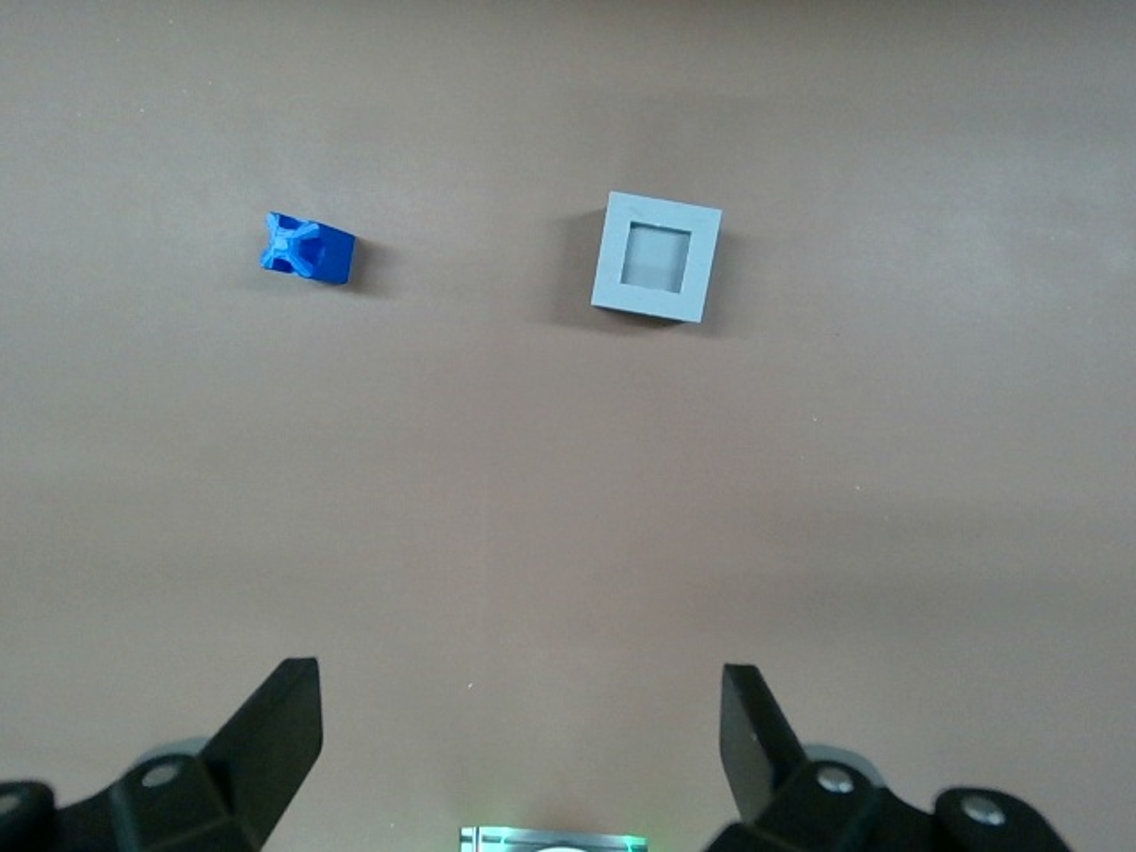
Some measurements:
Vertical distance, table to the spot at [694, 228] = 78 mm
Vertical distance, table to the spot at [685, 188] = 0 mm
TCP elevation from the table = 493 mm
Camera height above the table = 639 mm
